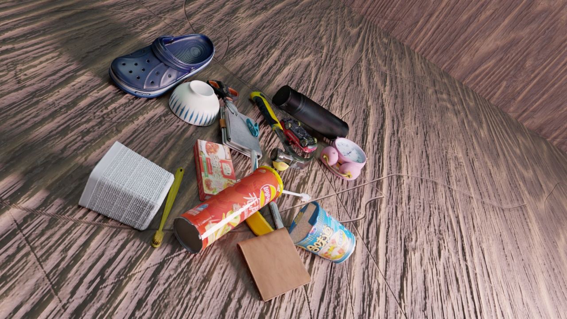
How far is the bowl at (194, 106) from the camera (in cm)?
94.4
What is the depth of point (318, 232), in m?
0.76
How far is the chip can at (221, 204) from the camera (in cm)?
73.3
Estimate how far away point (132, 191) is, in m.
0.61
